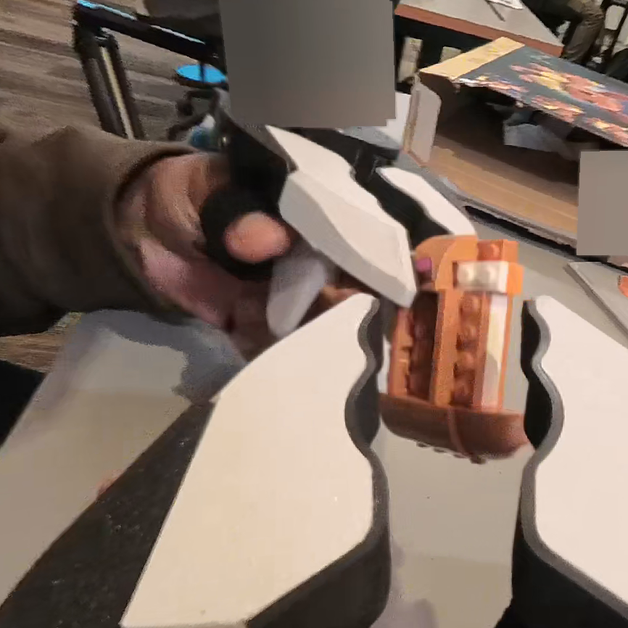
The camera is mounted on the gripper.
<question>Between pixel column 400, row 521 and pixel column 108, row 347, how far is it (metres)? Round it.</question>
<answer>0.17 metres</answer>
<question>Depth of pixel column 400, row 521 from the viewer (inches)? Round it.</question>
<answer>10 inches</answer>
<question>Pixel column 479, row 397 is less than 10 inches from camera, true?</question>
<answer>yes</answer>
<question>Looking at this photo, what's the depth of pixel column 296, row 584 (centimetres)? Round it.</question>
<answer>7 centimetres</answer>
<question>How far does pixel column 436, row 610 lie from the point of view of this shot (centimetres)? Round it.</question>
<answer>22 centimetres</answer>
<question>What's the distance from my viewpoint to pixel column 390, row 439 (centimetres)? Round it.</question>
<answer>29 centimetres</answer>
